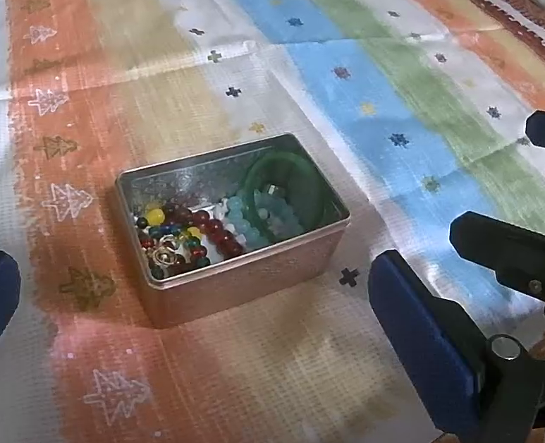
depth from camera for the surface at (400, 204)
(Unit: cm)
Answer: about 38.4 cm
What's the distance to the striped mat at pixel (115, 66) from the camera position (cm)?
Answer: about 42.5 cm
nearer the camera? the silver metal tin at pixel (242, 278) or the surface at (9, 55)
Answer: the silver metal tin at pixel (242, 278)
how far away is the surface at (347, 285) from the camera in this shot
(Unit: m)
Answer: about 0.331 m
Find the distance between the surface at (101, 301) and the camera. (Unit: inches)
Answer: about 11.1 in
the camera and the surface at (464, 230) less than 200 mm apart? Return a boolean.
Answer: true
